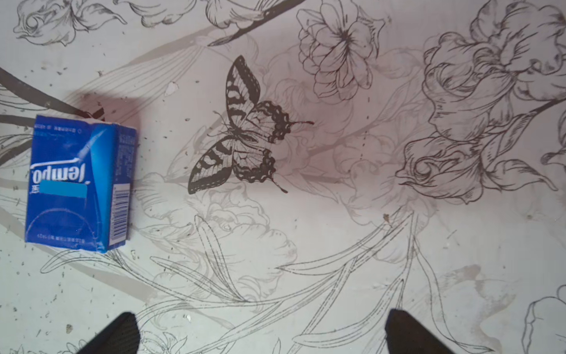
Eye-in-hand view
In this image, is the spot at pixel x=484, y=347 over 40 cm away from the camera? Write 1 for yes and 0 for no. 0
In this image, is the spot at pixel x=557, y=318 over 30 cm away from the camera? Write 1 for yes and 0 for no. 0
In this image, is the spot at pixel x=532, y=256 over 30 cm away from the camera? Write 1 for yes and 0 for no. 0
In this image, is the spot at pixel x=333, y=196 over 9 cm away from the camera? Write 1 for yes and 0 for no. 1
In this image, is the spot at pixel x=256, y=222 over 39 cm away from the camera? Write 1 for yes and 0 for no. 0
